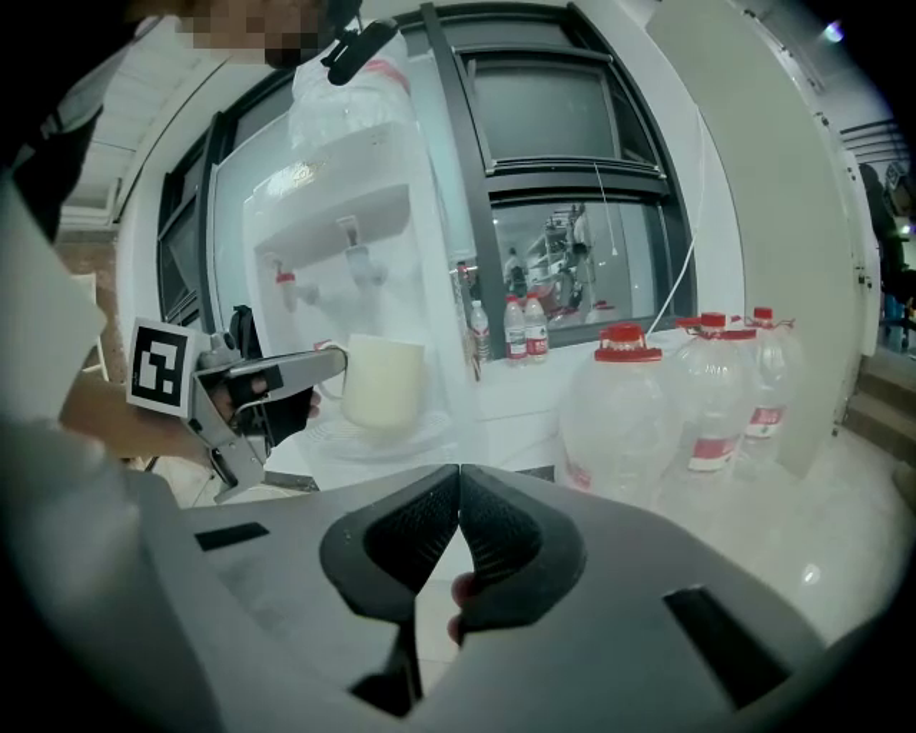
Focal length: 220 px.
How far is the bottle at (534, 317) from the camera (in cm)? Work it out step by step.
Physical span: about 21.9 cm
Edges: (533, 292), (538, 361)
Span in the image = sqrt((538 - 533)^2 + (361 - 292)^2) = 69 px
Depth = focal length * physical span / span in the image = 220 * 21.9 / 69 = 69.8 cm
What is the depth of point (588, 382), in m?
0.366
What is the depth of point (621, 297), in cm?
96.5
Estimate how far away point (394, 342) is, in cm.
21.9
